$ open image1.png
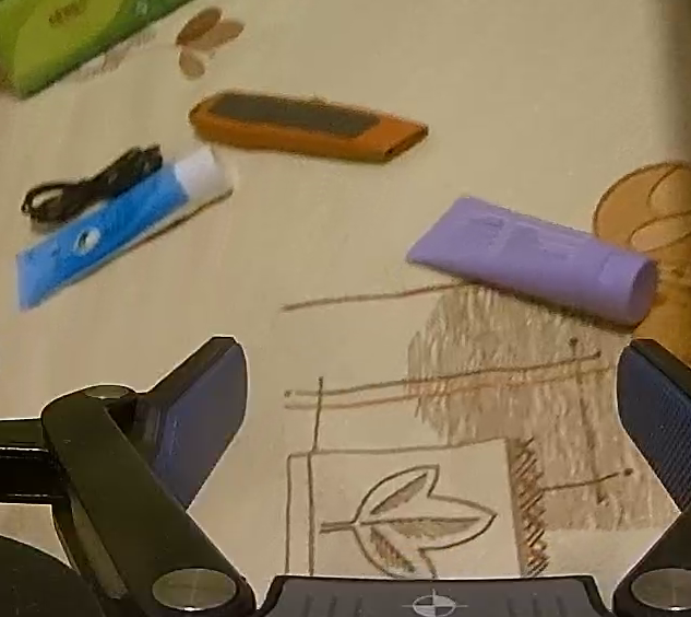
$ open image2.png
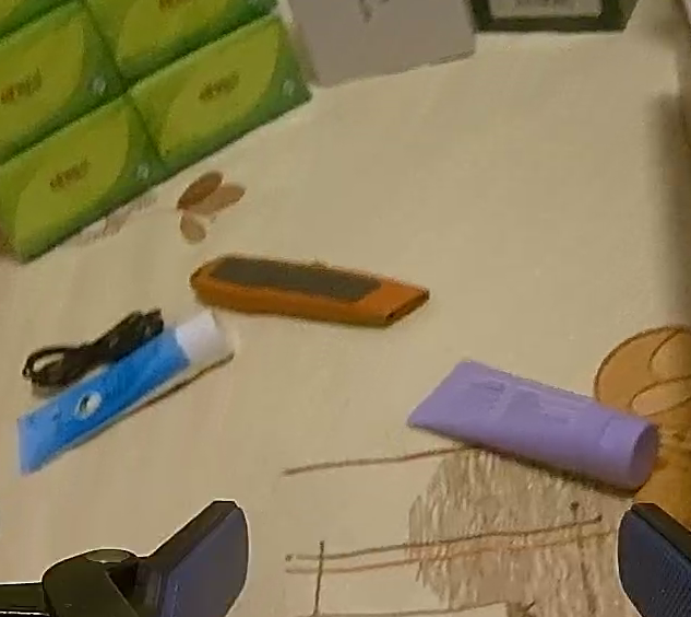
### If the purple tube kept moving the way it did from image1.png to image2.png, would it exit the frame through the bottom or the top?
The bottom.

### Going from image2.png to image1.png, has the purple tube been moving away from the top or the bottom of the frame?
The bottom.

